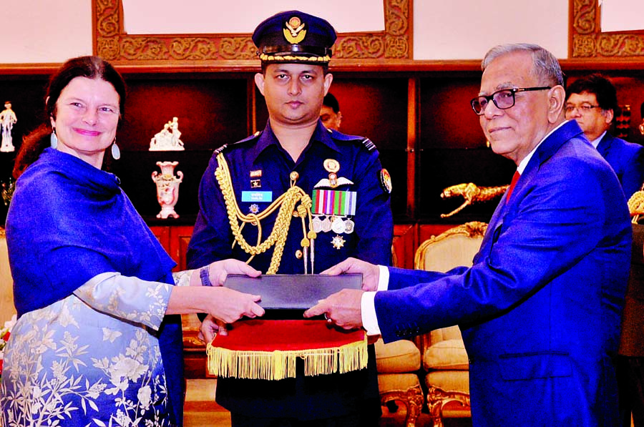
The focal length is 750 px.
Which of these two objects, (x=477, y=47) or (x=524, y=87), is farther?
(x=477, y=47)

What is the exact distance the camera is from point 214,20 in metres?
4.91

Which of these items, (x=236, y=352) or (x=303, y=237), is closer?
(x=236, y=352)

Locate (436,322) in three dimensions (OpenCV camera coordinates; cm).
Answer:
(27, 26, 179)

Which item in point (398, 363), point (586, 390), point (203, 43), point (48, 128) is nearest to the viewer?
point (586, 390)

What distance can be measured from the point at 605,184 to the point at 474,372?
0.54 m

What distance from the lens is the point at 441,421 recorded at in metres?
3.71

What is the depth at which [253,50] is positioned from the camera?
4844mm

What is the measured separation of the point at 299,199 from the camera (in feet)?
7.50

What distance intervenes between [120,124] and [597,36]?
3712 mm

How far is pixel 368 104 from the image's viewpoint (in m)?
5.18

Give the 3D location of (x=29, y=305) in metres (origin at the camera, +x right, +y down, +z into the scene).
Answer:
(-0.72, 0.23, 1.83)

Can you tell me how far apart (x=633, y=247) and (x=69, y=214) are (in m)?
2.27

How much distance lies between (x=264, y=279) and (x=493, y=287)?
61 cm

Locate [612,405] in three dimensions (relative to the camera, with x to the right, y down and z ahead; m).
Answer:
(0.68, 0.45, 1.76)

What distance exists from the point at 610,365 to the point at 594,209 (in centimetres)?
37

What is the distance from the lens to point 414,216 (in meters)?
4.95

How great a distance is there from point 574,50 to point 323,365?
3.77m

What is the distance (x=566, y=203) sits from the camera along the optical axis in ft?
5.43

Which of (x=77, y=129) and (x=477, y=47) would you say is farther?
(x=477, y=47)

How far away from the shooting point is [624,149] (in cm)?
411

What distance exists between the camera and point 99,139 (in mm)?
1995

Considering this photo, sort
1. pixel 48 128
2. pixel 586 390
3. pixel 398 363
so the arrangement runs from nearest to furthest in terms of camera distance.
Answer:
pixel 586 390 < pixel 48 128 < pixel 398 363
